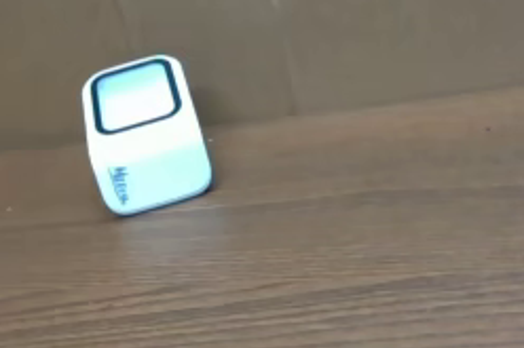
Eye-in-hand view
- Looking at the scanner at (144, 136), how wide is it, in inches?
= 3.7
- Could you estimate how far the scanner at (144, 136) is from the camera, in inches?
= 21.0
